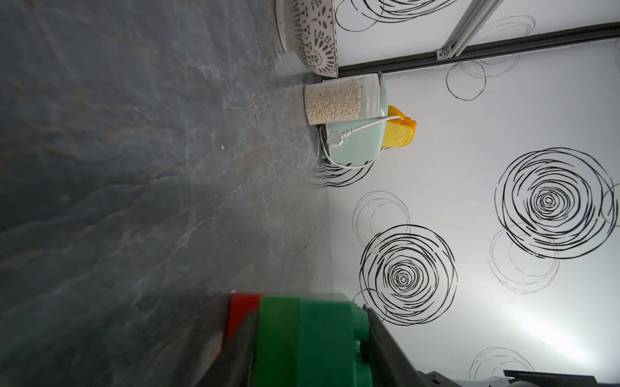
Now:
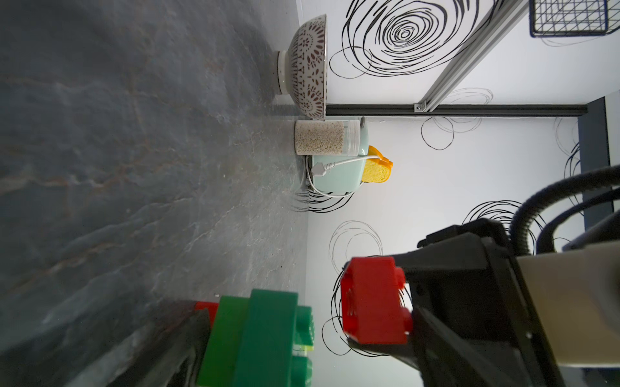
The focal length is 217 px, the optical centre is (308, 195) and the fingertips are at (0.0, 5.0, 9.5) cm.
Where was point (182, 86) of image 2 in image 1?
[135, 14]
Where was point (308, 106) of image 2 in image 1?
[316, 60]
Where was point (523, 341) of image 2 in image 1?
out of view
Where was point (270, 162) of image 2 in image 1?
[280, 132]
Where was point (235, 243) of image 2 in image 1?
[249, 228]
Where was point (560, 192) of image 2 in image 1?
out of view
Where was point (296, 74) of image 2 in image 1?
[298, 19]
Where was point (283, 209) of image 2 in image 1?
[300, 185]
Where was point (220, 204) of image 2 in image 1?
[221, 183]
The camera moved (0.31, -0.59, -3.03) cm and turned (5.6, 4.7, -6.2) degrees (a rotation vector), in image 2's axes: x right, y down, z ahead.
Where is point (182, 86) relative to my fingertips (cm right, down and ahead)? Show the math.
Match in image 1: (135, 14)
Lens distortion: small
With the camera's turn undone = (135, 14) rotated by (-5.6, -4.7, 6.2) degrees = (139, 20)
Shift in y = 20 - 86 = -66 px
Pixels from centre = 20 - 195 = -175 px
Depth = (focal length · move down - pixels from centre · move ahead) / shift = (217 · (-0.59) - (-175) · (-3.03)) / (-66) = (-128.03 - 530.25) / (-66) = -658.28 / (-66) = 10.0 cm
Right of the camera ≈ -5.8 cm
Down from the camera ≈ -4.7 cm
Offset = (right, down, depth) - fingertips = (-5.8, -4.7, 10.0) - (0.0, 5.0, 9.5) = (-5.8, -9.7, 0.5) cm
If I closed now, would that point be between the fingertips? no
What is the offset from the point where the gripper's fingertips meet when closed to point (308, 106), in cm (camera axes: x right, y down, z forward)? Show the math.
Match in image 1: (316, 60)
Lens distortion: small
With the camera's turn undone = (316, 60) rotated by (-5.6, -4.7, 6.2) degrees = (311, 89)
Shift in y = 89 - 106 = -17 px
Pixels from centre = 89 - 195 = -106 px
Depth = (focal length · move down - pixels from centre · move ahead) / shift = (217 · (-0.59) - (-106) · (-3.03)) / (-17) = (-128.03 - 321.18) / (-17) = -449.21 / (-17) = 26.4 cm
Right of the camera ≈ 0.0 cm
Down from the camera ≈ -10.1 cm
Offset = (right, down, depth) - fingertips = (0.0, -10.1, 26.4) - (0.0, 5.0, 9.5) = (0.0, -15.1, 16.9) cm
If I closed now, would that point be between the fingertips? no
